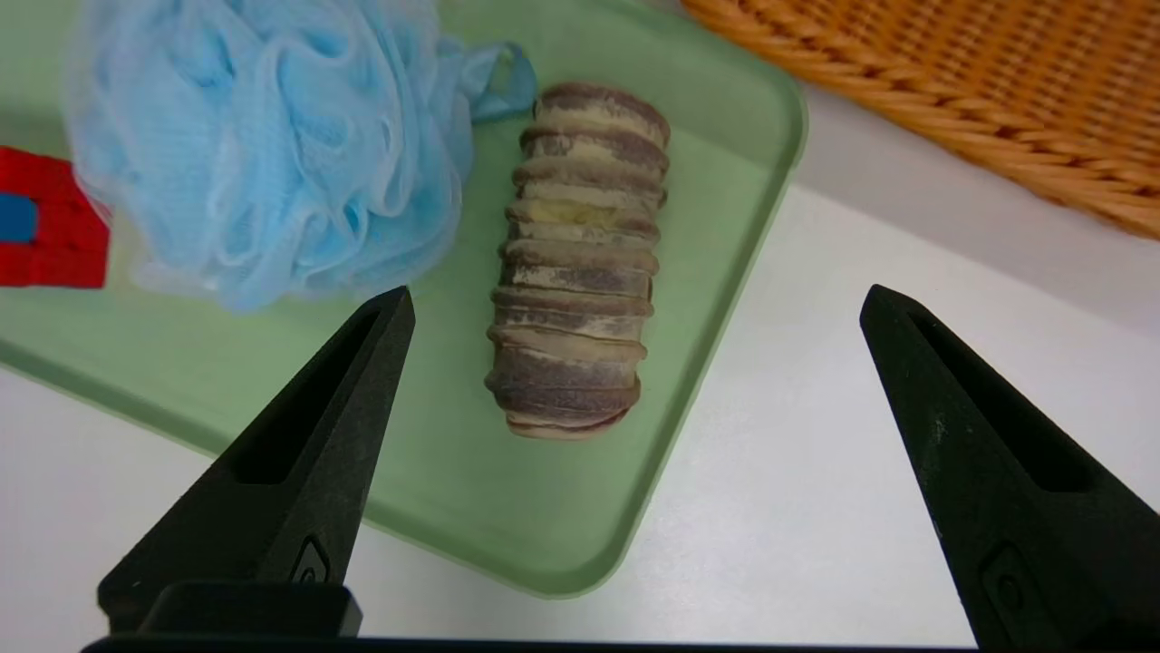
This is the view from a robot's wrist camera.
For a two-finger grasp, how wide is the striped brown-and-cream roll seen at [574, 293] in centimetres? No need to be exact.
It measures about 7 cm.
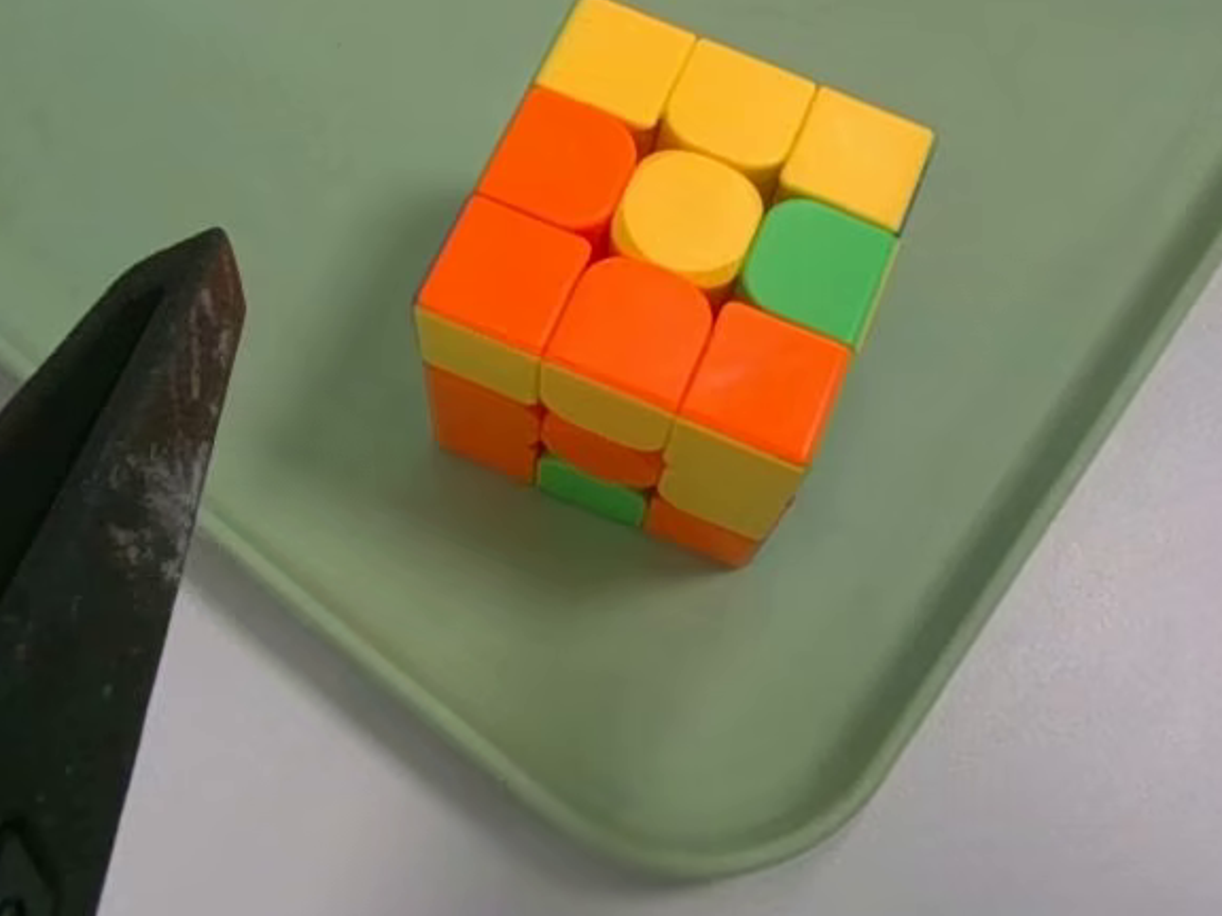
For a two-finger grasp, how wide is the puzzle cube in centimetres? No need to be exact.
It measures about 5 cm.
